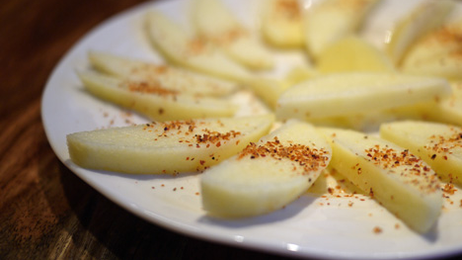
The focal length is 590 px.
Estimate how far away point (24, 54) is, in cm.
29.6
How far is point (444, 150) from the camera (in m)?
0.21
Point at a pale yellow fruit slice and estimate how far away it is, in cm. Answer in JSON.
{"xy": [166, 144], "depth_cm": 20.8}
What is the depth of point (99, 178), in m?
0.20
